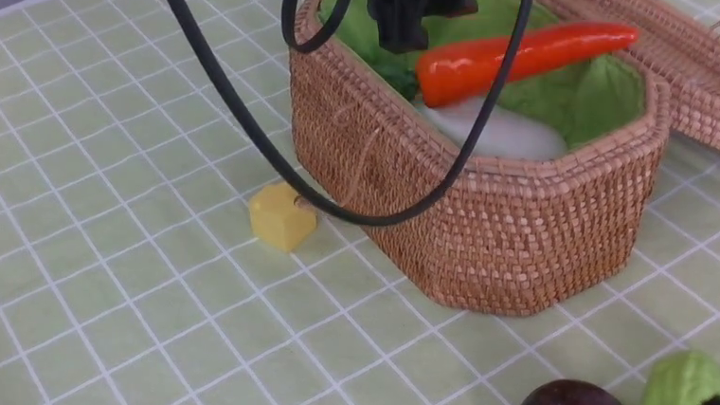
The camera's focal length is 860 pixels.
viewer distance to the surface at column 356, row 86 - 0.57 m
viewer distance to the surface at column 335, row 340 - 0.57 m
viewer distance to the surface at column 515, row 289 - 0.56 m
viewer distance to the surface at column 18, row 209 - 0.67 m
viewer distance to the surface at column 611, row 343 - 0.57 m
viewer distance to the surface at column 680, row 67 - 0.72 m
